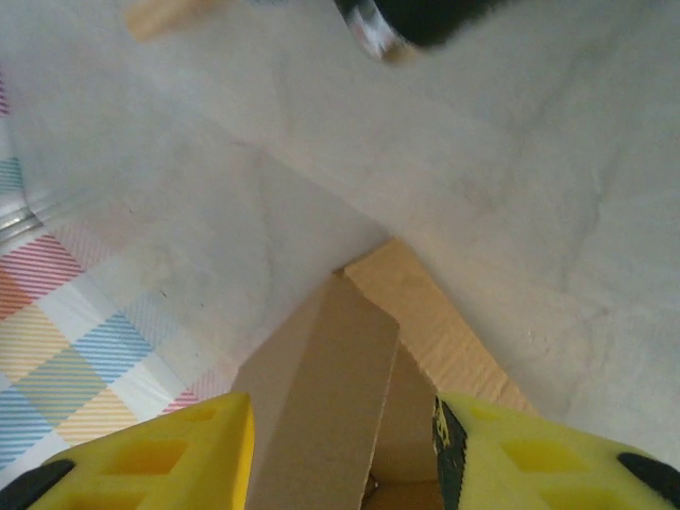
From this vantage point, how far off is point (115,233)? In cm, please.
46.1 cm
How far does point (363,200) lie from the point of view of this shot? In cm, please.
21.0 cm
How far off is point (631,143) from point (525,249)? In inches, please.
2.2 in
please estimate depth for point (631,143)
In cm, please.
12.9 cm
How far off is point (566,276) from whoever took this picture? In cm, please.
16.6 cm
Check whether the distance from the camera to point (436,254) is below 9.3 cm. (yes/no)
no
